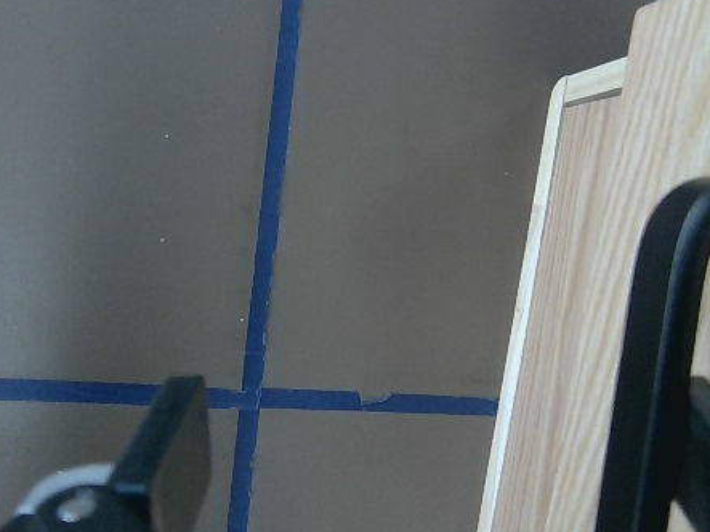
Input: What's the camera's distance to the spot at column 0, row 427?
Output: Roughly 35.0 cm
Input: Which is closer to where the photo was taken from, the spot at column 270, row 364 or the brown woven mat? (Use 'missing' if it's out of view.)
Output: missing
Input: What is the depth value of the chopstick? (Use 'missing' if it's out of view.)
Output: missing
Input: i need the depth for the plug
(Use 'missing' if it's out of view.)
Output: missing
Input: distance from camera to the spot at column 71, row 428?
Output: Roughly 35.6 cm
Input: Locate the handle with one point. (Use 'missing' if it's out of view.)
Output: column 646, row 398
